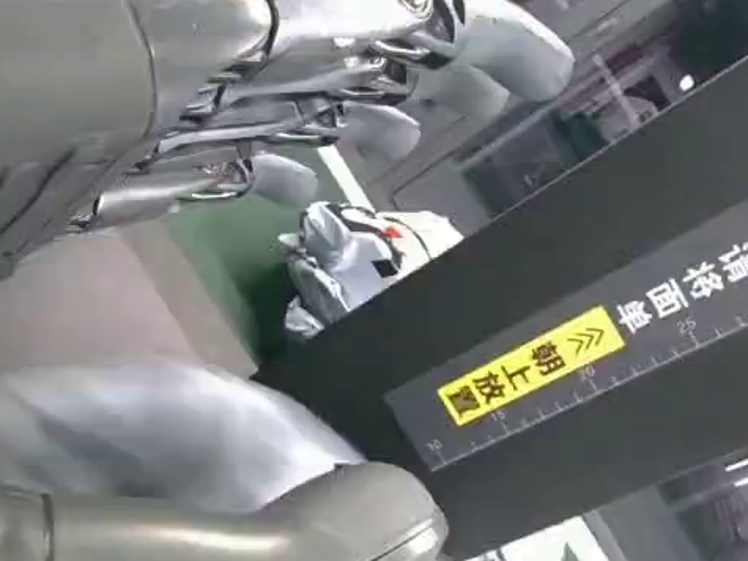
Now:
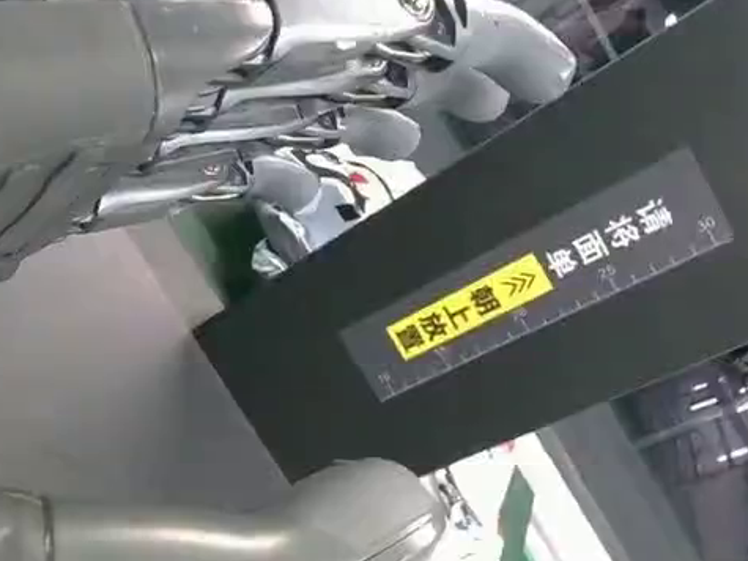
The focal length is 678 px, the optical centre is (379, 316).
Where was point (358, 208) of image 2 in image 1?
[394, 264]
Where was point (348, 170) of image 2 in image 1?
[384, 225]
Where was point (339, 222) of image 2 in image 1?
[377, 279]
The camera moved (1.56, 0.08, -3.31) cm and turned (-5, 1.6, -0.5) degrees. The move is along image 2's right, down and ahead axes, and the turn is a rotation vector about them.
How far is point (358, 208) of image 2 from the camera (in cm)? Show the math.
Match in image 1: (394, 264)
Lens distortion: small
Without the rotation = (394, 264) rotated by (5, -1.6, 0.5) degrees = (376, 204)
Disparity in x = 376 - 358 = 18 px
Pixels from centre = 376 - 379 = -3 px
Depth = (focal length * move right - pixels from centre * move ahead) / disparity = (678 * 1.56 - (-3) * (-3.31)) / 18 = (1057.68 - 9.93) / 18 = 1047.75 / 18 = 58.2 cm
